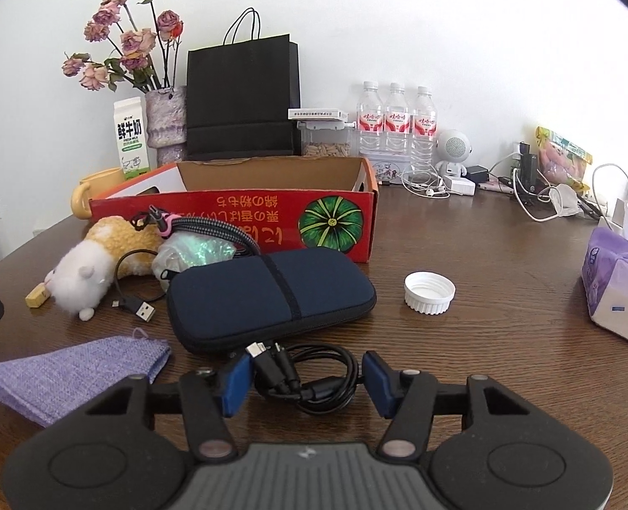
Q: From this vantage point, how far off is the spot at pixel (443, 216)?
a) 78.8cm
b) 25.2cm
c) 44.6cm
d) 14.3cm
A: c
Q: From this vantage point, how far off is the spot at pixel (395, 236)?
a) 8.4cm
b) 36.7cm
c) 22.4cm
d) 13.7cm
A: b
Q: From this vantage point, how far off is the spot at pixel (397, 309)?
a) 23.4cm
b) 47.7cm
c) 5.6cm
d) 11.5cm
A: a
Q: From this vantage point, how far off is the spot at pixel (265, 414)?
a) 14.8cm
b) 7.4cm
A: a
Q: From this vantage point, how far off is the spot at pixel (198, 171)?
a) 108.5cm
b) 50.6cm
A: b
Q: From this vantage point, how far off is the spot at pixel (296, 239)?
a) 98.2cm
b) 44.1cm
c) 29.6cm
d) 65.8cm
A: c
